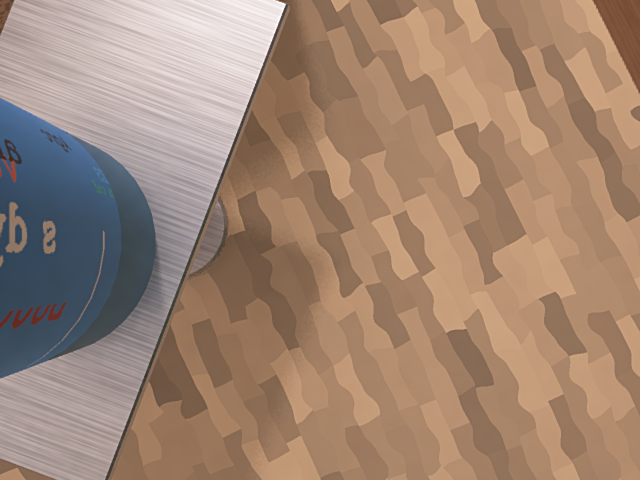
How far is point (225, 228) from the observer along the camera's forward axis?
385 mm

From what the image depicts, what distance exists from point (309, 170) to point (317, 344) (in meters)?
0.119

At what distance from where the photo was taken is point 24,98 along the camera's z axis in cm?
23.1

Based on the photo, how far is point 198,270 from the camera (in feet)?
1.257

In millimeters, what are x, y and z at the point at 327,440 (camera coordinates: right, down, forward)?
(5, 136, 387)

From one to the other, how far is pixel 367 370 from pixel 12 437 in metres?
0.224

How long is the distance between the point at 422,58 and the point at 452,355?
0.674 feet

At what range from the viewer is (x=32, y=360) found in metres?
0.166

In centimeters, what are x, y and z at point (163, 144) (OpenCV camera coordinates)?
(-6.3, -3.8, 23.0)

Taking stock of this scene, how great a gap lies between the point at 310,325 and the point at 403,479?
12.1 centimetres

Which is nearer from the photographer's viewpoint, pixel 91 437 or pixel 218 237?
pixel 91 437

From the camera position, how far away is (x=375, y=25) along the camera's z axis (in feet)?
1.303

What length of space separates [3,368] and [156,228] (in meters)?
0.091

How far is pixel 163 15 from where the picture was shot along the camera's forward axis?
232 mm

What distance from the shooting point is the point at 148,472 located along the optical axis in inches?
15.19

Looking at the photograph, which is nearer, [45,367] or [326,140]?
[45,367]

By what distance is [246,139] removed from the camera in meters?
0.394

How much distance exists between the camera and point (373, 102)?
0.395 meters

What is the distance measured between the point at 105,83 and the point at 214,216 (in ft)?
0.528

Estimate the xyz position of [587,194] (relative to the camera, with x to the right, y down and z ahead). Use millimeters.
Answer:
(184, -31, 393)
